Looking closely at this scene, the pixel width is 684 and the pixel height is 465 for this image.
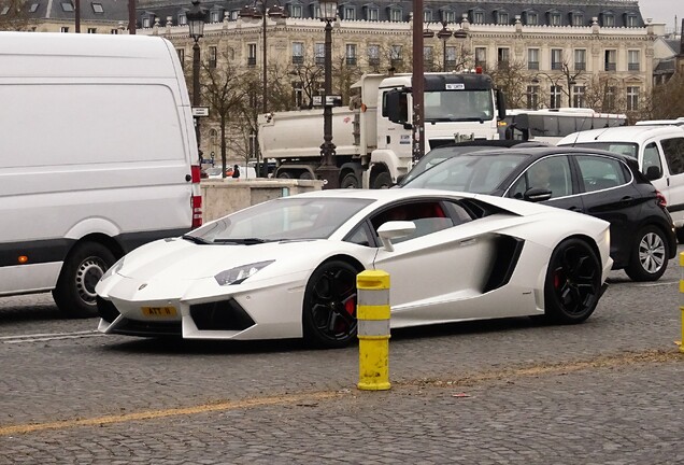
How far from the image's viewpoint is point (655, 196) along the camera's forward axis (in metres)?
19.1

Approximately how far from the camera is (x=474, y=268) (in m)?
13.5

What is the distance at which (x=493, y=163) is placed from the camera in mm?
18016

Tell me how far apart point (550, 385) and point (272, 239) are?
313cm

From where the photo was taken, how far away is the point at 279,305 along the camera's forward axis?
1209cm

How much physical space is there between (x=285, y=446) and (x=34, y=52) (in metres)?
7.77

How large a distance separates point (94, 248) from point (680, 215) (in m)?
12.6

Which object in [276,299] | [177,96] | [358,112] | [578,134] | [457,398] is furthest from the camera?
[358,112]

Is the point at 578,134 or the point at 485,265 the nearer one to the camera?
the point at 485,265

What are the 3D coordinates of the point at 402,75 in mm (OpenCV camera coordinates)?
(1427, -3675, 40594)

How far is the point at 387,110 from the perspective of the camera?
37.8 m

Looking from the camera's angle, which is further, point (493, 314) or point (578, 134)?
point (578, 134)

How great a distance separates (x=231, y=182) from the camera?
106 ft

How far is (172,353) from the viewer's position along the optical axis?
12.3 metres

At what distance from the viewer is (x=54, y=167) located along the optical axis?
15172 millimetres

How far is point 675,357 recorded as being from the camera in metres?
11.9

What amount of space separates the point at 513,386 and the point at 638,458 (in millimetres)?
2410

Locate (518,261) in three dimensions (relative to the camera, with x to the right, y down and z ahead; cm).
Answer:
(140, 23, 1365)

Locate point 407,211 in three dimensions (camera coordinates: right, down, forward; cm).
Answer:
(50, -16, 1340)

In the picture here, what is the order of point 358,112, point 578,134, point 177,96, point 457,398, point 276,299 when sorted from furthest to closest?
1. point 358,112
2. point 578,134
3. point 177,96
4. point 276,299
5. point 457,398

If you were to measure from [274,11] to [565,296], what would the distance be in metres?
38.9

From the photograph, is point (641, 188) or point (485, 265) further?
point (641, 188)

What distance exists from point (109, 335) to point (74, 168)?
221 cm
